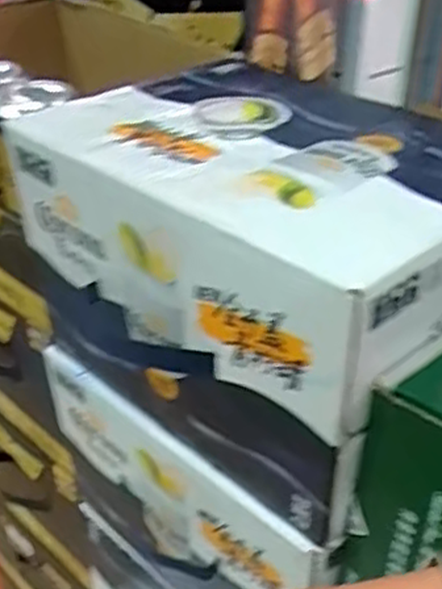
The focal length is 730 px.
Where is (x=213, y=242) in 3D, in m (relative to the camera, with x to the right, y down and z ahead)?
(-0.003, -0.025, 0.364)

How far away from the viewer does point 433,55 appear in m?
0.95

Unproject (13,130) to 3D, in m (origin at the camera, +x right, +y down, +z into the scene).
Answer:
(-0.128, -0.101, 0.476)

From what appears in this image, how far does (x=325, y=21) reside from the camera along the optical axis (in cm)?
79.5

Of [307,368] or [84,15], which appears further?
[84,15]

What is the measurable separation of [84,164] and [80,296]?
8.9 cm

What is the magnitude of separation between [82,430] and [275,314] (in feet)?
0.94

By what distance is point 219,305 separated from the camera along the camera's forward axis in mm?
377

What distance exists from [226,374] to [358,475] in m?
0.09

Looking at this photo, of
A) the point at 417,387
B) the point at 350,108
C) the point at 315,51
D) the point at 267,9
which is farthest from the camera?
the point at 315,51

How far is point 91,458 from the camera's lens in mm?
584

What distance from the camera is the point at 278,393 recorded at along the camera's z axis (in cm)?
36.9

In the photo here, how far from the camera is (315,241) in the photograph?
34.5 cm

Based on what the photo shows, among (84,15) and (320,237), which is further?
(84,15)

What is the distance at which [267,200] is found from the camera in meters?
0.38

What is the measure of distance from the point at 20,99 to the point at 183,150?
0.16 m

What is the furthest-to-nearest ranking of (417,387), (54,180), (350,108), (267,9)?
1. (267,9)
2. (350,108)
3. (54,180)
4. (417,387)

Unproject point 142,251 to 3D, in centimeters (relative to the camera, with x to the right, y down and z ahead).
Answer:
(-4.3, -2.3, 41.0)

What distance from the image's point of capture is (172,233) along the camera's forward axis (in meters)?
0.39

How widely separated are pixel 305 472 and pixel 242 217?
0.452 feet

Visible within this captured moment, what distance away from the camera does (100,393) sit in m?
0.54

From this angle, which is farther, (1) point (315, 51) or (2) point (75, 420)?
(1) point (315, 51)

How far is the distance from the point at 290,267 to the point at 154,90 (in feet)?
0.81
